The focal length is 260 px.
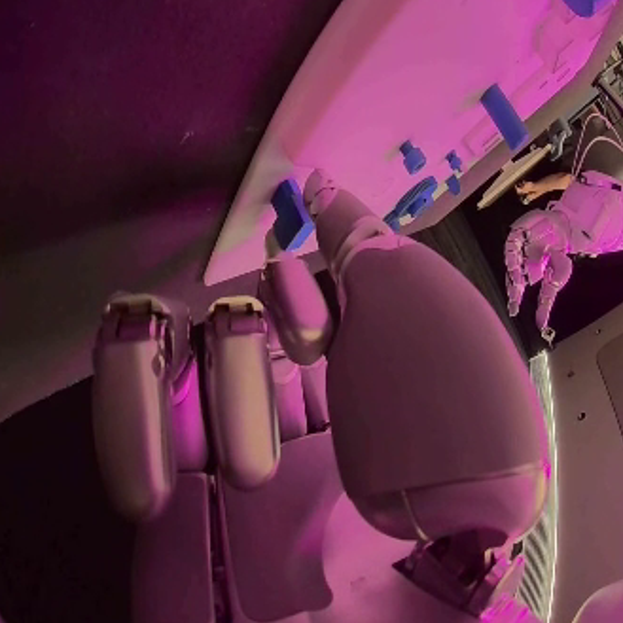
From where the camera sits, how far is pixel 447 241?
5.377 feet

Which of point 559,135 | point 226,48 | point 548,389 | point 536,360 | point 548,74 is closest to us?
point 226,48

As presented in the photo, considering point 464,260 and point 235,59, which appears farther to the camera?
point 464,260

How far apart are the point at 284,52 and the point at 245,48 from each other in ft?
0.051

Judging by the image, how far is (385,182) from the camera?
0.200 meters

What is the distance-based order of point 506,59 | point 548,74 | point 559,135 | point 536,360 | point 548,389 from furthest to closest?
point 536,360
point 548,389
point 559,135
point 548,74
point 506,59

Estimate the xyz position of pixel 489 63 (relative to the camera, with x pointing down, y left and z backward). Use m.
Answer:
(-0.106, -0.092, -0.087)

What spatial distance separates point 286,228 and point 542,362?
8.681 feet

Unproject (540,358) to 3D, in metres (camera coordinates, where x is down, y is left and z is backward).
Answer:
(0.414, -2.103, -1.738)

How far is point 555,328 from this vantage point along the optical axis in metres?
1.683

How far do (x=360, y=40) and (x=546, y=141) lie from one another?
1826 mm

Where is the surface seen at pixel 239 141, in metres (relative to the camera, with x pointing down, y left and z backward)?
(-0.057, 0.032, -0.096)

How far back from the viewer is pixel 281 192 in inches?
4.96

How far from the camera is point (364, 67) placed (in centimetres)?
6.6

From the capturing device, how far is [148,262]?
123mm

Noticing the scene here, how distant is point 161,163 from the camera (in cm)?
8.2

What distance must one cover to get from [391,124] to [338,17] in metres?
0.051

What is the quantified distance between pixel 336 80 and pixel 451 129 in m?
0.125

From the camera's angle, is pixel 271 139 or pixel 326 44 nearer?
pixel 326 44

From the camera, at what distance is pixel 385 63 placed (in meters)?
0.068

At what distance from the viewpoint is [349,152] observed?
0.107m

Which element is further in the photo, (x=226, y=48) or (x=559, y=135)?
(x=559, y=135)
